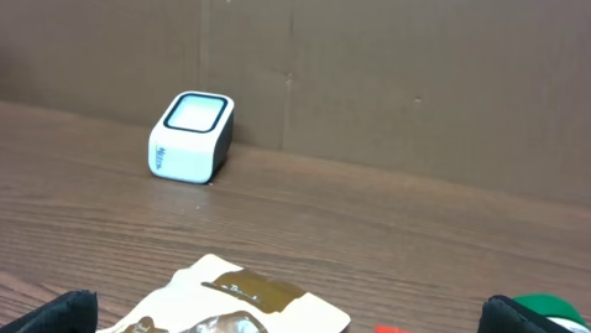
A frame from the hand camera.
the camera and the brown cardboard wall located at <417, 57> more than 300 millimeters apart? yes
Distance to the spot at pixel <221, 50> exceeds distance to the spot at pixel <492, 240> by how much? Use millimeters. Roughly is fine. 151 millimeters
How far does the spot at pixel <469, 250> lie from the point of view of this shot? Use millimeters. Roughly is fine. 442 millimeters
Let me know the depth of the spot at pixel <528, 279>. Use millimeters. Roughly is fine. 406 millimeters
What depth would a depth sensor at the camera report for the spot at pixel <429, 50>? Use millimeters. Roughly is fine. 541 millimeters
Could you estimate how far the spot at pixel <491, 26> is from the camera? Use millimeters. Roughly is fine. 513 millimeters
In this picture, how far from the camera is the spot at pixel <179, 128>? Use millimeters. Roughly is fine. 521 millimeters
